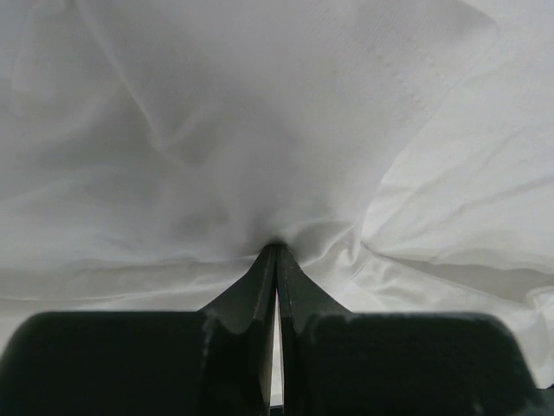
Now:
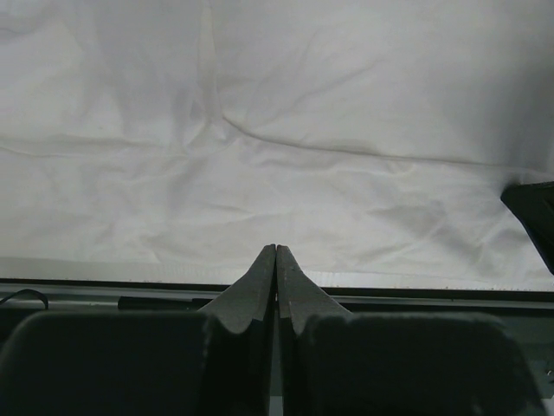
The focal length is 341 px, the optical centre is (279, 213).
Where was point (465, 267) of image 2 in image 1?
hidden
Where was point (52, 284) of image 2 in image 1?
out of view
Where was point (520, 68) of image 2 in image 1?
out of view
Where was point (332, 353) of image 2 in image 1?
on the gripper
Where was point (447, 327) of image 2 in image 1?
on the gripper
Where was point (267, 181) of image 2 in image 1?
hidden
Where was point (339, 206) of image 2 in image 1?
hidden
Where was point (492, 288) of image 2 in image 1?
hidden
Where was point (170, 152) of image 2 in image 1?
hidden
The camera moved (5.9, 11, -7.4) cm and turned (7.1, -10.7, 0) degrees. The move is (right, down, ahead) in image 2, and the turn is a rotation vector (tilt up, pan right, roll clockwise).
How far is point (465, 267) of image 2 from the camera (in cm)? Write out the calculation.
Match in image 1: hidden, so can't triangulate
Estimated depth ≈ 29.2 cm
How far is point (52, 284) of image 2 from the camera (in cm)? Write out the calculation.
Match in image 1: out of view, so can't triangulate
Estimated depth ≈ 29.1 cm
